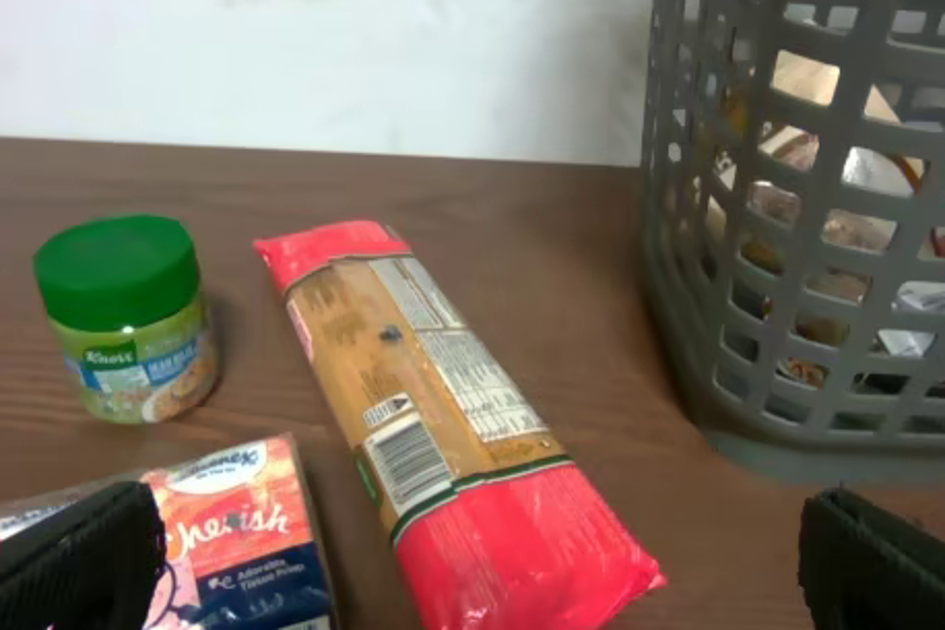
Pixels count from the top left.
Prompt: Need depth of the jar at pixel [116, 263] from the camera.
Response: 290 millimetres

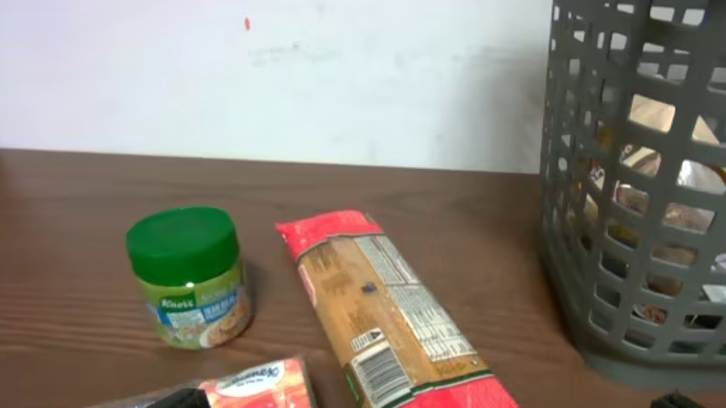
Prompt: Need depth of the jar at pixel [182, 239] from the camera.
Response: 290 millimetres

